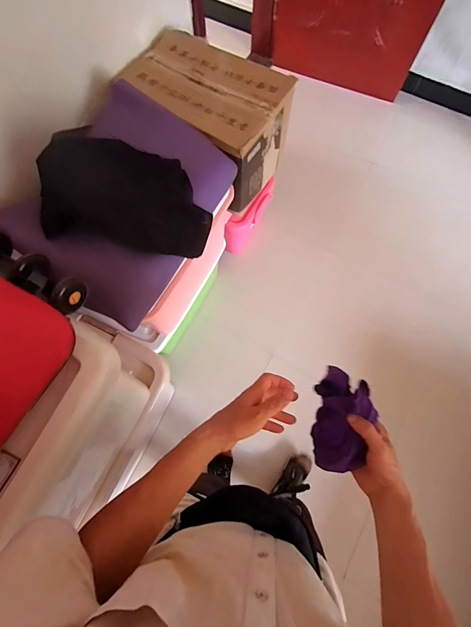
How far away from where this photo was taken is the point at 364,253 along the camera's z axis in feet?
7.48

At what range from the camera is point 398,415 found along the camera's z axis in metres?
2.10

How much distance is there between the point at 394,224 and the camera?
2128 mm

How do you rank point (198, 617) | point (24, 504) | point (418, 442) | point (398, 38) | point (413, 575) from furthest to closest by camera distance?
point (418, 442)
point (398, 38)
point (24, 504)
point (413, 575)
point (198, 617)

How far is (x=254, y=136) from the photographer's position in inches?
33.24

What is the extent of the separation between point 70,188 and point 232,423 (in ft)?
1.96

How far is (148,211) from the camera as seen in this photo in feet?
2.17

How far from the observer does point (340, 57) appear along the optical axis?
170.1cm

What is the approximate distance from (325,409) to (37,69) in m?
1.04

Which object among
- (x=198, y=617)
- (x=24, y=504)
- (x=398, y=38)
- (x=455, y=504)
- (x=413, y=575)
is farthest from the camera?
(x=455, y=504)

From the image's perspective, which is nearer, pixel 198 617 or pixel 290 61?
pixel 198 617

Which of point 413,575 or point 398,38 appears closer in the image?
point 413,575

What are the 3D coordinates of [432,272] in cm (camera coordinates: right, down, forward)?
(123.2, -25.6, 196.1)

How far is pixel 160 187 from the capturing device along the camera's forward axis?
2.135 feet

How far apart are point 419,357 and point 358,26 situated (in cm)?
186.0

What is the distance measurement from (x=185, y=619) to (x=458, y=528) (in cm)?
209.8

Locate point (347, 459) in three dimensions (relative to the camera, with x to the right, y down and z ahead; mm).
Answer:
(163, 214, 458)

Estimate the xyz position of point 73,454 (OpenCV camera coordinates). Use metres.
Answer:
(-0.240, 0.210, 0.465)

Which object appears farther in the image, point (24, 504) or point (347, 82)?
point (347, 82)

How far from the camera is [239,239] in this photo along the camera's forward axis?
1308 mm

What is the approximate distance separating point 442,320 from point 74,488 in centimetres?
204.2

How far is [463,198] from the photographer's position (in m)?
1.78

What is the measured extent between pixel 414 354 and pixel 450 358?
0.23 meters
